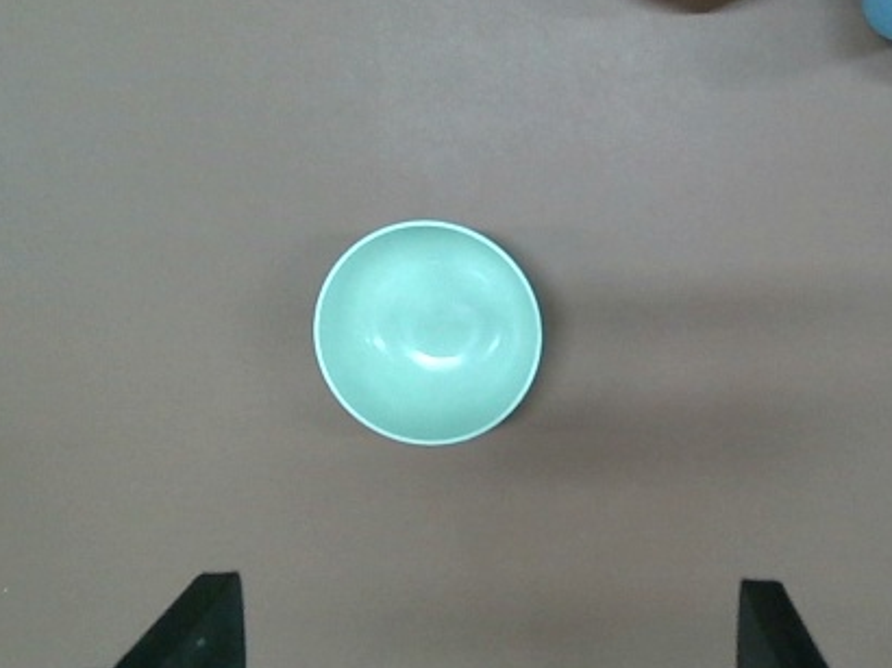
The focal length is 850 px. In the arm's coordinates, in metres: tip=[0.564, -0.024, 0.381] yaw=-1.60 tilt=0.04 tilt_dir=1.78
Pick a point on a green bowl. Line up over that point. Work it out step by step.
Green bowl: at (425, 329)
Spot straight below the gripper: (555, 307)
Error right in the picture: about -0.084 m
Error up in the picture: about -0.012 m
Picture right, in the arm's axes = (cos(yaw), sin(yaw)) = (cos(-1.60), sin(-1.60)) = (-0.029, -1.000)
Picture up, in the arm's axes = (-sin(yaw), cos(yaw)) = (1.000, -0.029)
Move = error right * picture right + error up * picture up = -0.084 * (-0.029, -1.000) + (-0.012) * (1.000, -0.029) = (-0.010, 0.084) m
Goal = tip + move = (0.564, -0.024) + (-0.010, 0.084) = (0.554, 0.060) m
Distance to move = sqrt((-0.010)^2 + 0.084^2) = 0.085 m
Lined up to begin with (within 0.02 m)? 0.085 >= 0.02, so no
